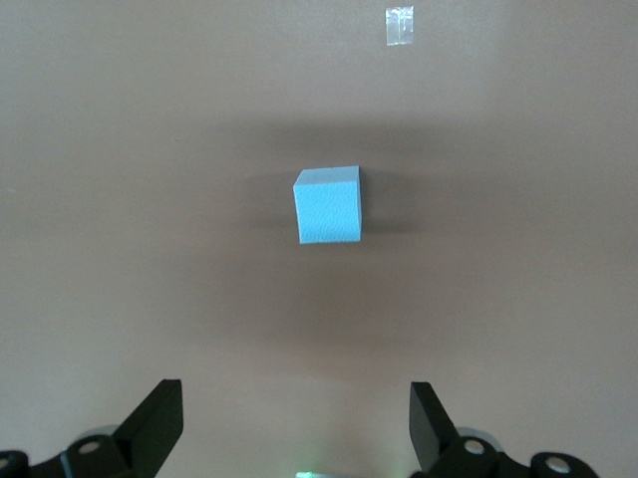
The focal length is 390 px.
(1) How far does the camera sit from the blue block located at <329, 205>?
Solution: About 358 mm.
(2) am i right that pixel <331, 131> is further from camera than pixel <122, 218>
(yes/no)
Solution: no
(3) Please tell me whether pixel <332, 163> or pixel <307, 392> is farther from the camera.
Solution: Pixel <307, 392> is farther.
